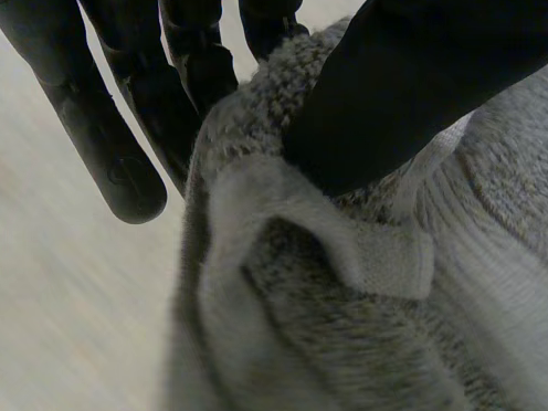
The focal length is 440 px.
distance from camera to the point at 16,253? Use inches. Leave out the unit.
21.3
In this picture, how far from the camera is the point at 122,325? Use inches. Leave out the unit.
23.2
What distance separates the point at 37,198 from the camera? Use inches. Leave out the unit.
21.7
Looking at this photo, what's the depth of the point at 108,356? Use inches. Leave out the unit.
22.9
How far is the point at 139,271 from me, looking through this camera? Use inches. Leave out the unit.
23.5
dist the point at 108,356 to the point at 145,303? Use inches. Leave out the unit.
3.4
